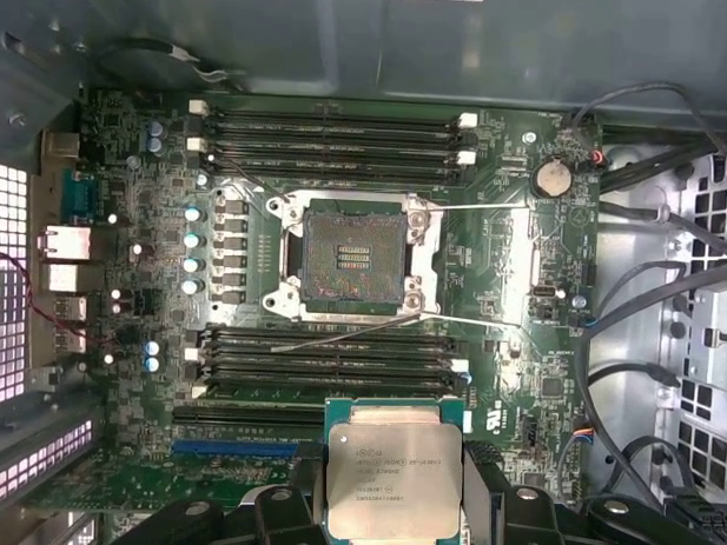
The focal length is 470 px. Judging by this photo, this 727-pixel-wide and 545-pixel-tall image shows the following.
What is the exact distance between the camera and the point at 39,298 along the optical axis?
24.2 cm

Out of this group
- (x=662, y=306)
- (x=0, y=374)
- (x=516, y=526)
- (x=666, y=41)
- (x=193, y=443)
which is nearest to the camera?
(x=516, y=526)

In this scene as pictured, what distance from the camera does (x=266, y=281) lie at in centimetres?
27.4

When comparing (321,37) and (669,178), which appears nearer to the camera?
(321,37)

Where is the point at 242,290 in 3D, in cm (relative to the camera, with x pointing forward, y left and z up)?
(27.4, 7.1, -1.0)

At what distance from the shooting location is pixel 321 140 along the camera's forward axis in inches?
10.64

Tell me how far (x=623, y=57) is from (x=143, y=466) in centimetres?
31.0

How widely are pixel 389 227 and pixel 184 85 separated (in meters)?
0.141

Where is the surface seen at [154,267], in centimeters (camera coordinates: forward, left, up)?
(27.3, 12.2, 0.3)

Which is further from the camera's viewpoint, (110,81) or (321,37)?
(110,81)

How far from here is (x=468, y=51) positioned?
210mm

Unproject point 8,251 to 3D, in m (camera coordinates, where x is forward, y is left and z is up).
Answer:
(0.222, 0.170, 0.010)

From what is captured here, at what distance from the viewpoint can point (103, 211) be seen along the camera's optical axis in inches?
10.68

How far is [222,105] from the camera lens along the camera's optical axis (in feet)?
0.881

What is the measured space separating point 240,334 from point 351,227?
0.090 metres

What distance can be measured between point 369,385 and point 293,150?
0.144 meters

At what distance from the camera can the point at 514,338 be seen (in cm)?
27.7

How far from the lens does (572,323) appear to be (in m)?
0.275

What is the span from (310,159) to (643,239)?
214 millimetres

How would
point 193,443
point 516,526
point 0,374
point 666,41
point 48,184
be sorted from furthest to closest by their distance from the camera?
point 193,443 → point 48,184 → point 0,374 → point 666,41 → point 516,526

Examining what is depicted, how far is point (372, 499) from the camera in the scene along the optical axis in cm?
14.4

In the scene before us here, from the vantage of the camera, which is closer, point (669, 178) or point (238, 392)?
point (238, 392)

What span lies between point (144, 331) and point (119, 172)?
3.70 inches
